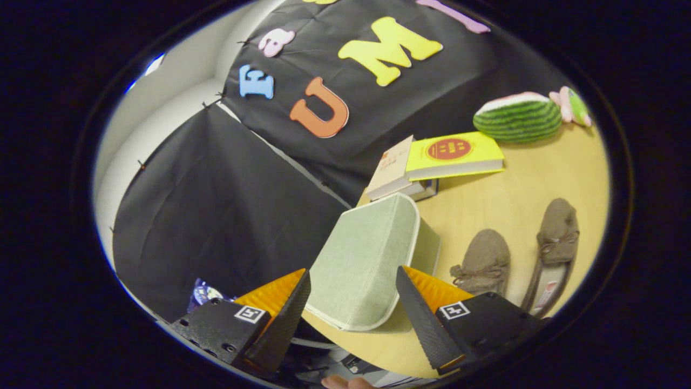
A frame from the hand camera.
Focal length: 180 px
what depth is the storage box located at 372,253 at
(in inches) 9.6 in from the camera.
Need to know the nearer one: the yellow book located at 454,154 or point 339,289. Closer: point 339,289
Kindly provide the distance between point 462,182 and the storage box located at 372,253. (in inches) They're about 14.5 in apart.
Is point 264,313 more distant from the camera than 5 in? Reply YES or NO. NO
